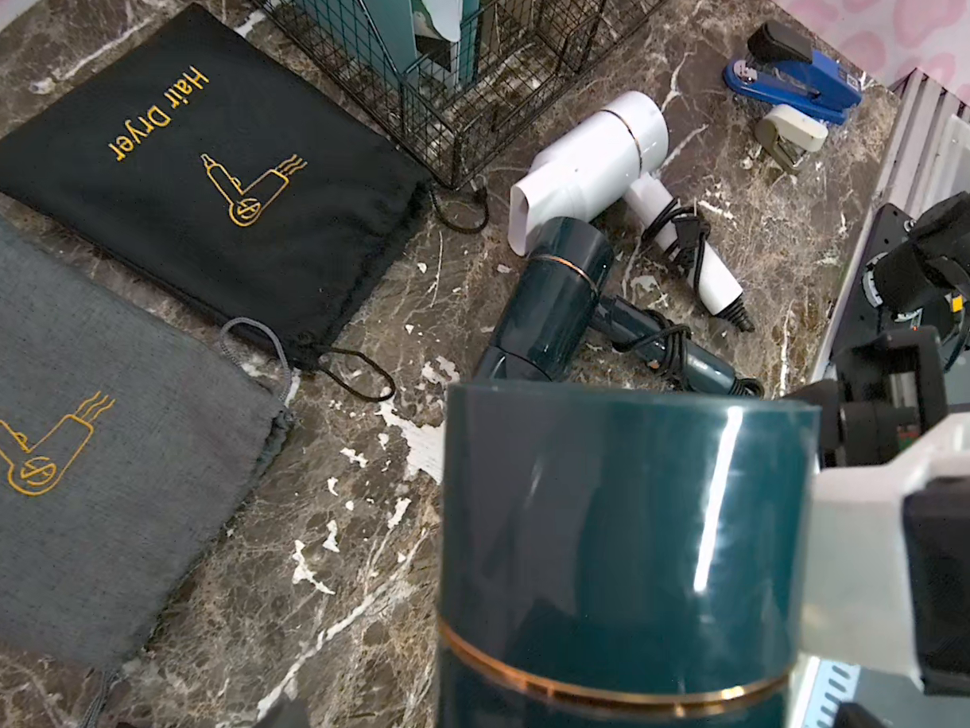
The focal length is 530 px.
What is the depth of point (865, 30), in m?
0.660
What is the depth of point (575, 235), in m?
0.410
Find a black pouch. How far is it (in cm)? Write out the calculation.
Pixel: (192, 159)
Edges: (142, 273), (281, 66)
Size in the image = √((281 − 142)² + (273 − 66)²) = 249 px
Real size ≈ 19.4 cm
Depth = focal length × real size ÷ size in the image = 530 × 19.4 ÷ 249 = 41.3 cm
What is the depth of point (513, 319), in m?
0.397
